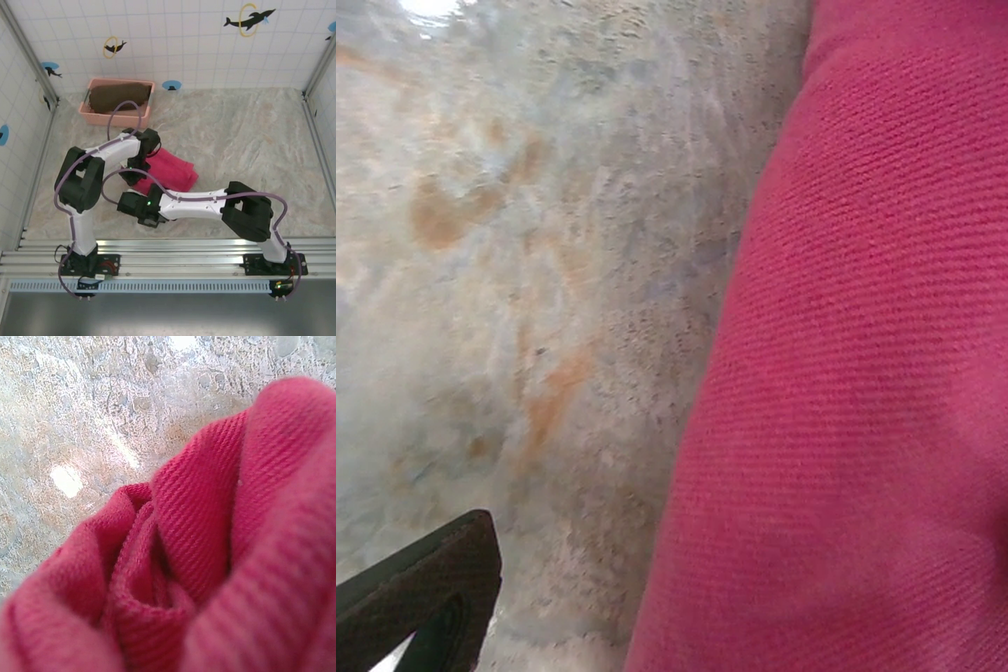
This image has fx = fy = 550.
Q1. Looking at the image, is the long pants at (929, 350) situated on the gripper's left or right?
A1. right

